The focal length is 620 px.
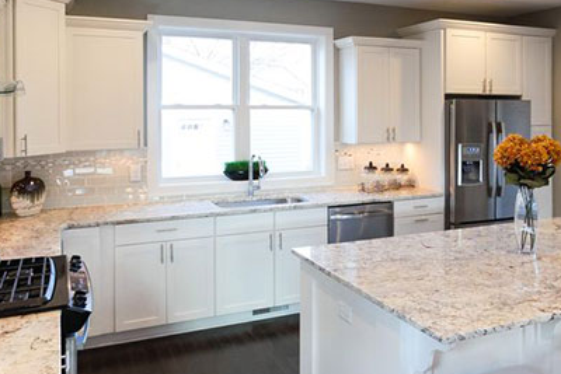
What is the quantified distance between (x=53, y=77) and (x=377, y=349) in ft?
9.46

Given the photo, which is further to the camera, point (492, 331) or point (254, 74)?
point (254, 74)

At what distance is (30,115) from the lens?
3.96 metres

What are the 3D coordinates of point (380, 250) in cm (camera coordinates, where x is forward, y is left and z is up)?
(296, -49, -31)

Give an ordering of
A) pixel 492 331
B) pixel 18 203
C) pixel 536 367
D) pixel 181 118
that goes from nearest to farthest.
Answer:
1. pixel 492 331
2. pixel 536 367
3. pixel 18 203
4. pixel 181 118

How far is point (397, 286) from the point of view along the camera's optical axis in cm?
232

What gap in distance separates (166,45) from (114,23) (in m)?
0.59

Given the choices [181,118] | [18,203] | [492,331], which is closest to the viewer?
[492,331]

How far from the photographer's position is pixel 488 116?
5253 millimetres

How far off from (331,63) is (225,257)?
2.00m

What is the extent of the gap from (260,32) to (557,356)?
3632 mm

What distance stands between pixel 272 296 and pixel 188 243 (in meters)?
0.77

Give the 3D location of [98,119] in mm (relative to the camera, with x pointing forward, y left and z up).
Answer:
(4577, 1256, 464)

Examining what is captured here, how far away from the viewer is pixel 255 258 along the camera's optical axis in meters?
4.64

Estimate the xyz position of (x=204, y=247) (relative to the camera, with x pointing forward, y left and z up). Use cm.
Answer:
(450, 53, -44)

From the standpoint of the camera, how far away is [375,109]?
5.37m

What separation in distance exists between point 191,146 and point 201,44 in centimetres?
83

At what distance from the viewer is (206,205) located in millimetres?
4825

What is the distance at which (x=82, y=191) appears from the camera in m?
4.84

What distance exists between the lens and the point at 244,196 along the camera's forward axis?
5.20m

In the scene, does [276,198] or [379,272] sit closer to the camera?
[379,272]

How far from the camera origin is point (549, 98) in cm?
563

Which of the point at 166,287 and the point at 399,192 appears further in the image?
the point at 399,192
